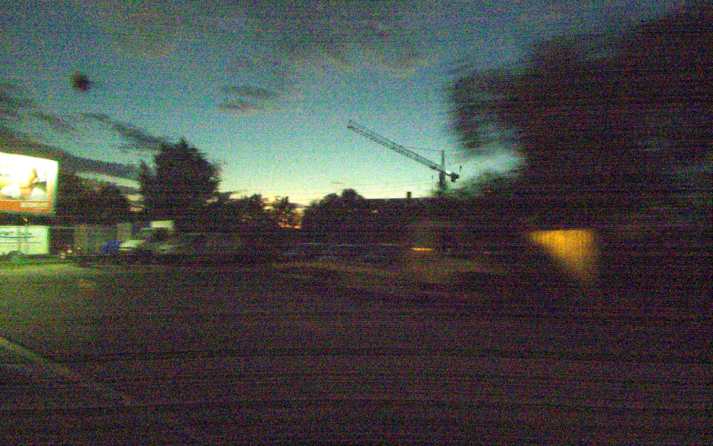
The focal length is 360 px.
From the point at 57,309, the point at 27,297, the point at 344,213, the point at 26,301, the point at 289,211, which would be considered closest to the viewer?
the point at 57,309

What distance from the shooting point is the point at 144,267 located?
18.3m

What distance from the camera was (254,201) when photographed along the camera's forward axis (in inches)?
2019

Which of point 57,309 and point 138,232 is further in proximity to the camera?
point 138,232

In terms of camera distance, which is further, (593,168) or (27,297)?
(27,297)

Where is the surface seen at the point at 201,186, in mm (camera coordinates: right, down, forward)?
(-11964, -3245, 28035)

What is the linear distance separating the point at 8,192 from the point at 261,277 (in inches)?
545

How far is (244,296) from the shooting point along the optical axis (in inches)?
401

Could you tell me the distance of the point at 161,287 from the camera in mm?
11521

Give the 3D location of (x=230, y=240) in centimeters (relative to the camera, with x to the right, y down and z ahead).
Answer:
(-797, 66, 2288)

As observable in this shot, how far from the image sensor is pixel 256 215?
50.4m

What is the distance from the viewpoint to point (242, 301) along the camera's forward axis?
9.44 m

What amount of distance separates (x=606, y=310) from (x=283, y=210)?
43.0 m

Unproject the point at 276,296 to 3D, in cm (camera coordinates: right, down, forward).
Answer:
(-231, 181, 1038)

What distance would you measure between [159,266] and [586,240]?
19051mm

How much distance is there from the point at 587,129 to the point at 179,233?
2199 cm

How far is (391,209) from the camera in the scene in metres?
60.9

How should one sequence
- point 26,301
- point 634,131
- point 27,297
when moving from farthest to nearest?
point 27,297, point 26,301, point 634,131

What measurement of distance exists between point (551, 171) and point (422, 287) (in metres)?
3.85

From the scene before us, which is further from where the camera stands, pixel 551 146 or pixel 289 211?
pixel 289 211

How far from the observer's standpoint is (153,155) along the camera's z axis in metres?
28.0

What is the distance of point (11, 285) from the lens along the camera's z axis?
11.3m

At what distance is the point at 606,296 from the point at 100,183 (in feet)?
143
